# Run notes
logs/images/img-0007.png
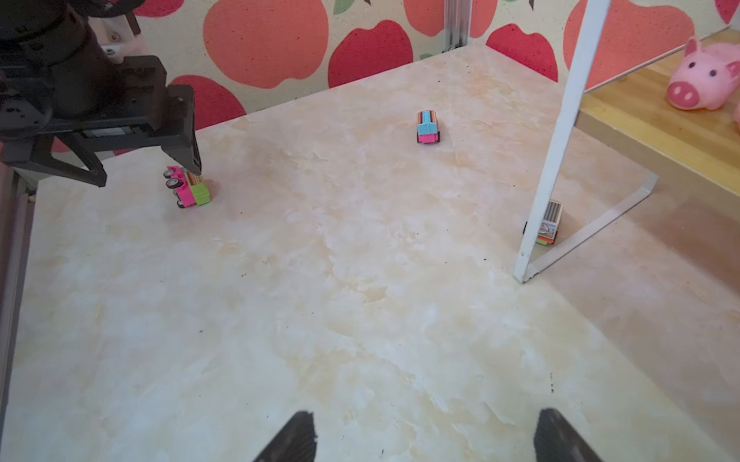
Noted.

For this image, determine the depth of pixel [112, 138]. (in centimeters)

29.6

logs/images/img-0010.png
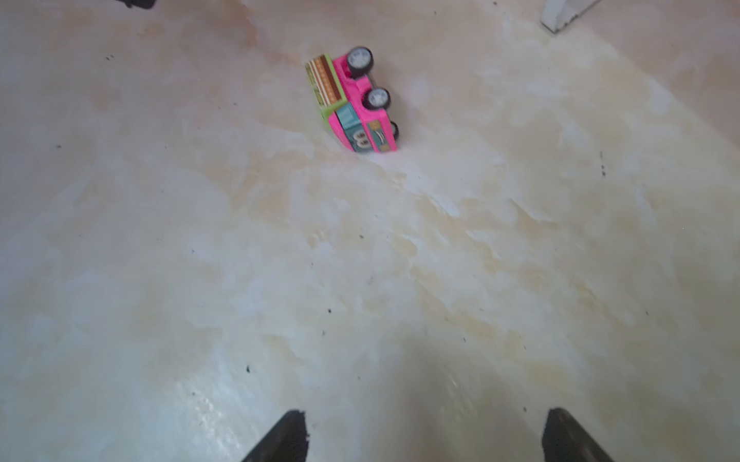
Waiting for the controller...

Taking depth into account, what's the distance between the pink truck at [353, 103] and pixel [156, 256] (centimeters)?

11.7

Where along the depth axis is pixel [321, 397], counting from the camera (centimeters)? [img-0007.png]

26.7

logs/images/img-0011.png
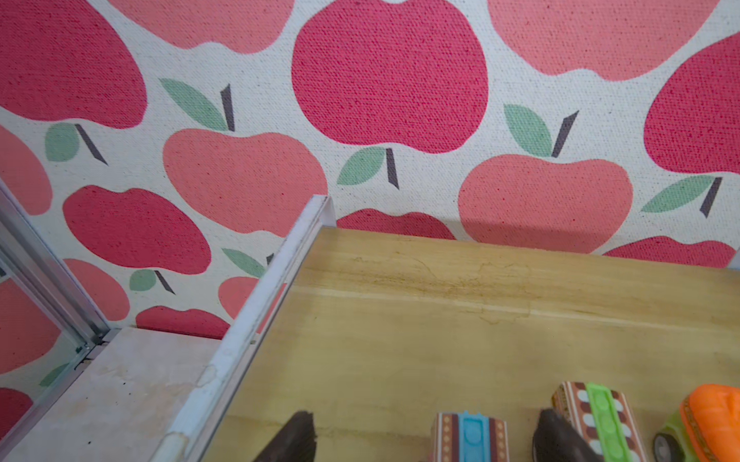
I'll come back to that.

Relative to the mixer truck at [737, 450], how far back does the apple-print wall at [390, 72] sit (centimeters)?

22.8

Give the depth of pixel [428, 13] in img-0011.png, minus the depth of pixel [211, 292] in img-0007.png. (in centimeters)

-5.6

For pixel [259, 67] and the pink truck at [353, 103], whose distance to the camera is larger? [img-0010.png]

pixel [259, 67]

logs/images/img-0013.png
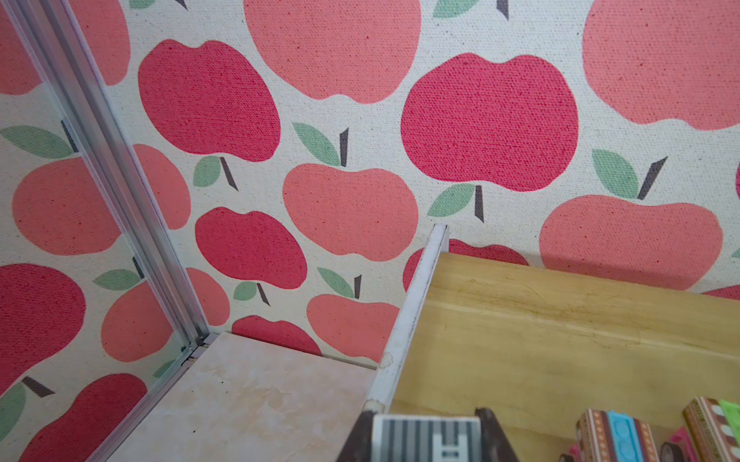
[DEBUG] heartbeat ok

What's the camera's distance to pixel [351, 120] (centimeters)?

40.6

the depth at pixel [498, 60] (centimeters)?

32.1

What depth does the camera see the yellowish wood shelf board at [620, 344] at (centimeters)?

18.8

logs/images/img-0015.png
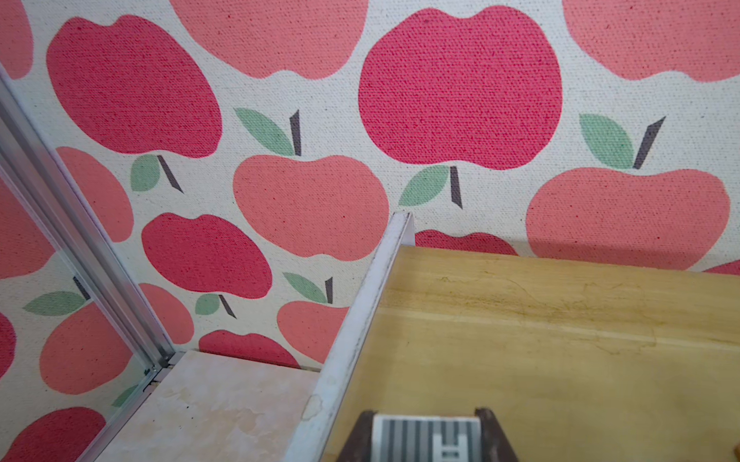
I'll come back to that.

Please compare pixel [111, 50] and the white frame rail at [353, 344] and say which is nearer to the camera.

white frame rail at [353, 344]

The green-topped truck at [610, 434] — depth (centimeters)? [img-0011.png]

10.5

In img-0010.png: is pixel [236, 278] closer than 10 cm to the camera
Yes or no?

no

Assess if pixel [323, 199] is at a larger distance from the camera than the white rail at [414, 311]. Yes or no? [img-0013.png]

yes

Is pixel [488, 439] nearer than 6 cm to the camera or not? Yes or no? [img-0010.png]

no

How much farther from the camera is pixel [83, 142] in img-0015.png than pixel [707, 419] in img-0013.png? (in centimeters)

34.2

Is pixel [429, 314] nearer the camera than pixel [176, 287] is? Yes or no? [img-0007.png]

yes

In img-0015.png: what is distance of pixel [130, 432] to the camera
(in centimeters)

53.5

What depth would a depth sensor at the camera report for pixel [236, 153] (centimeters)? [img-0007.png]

48.8

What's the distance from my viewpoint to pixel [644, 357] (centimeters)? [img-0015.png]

14.1

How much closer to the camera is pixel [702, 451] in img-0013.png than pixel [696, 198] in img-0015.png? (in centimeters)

16.4

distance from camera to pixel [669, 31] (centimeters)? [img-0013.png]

26.1

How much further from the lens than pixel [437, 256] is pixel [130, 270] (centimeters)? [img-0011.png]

34.1

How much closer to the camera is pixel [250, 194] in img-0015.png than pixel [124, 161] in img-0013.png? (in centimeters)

10.1

